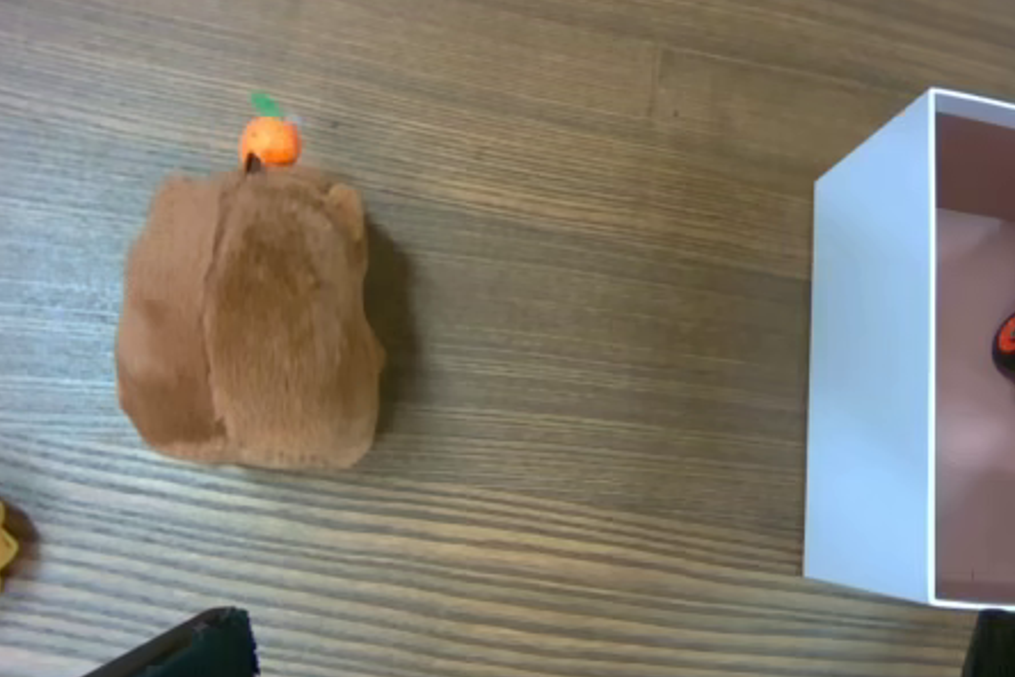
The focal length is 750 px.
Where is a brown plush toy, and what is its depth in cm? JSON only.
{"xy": [250, 355], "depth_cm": 21.9}
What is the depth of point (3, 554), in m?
0.262
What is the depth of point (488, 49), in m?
0.340
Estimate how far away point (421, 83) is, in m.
0.330
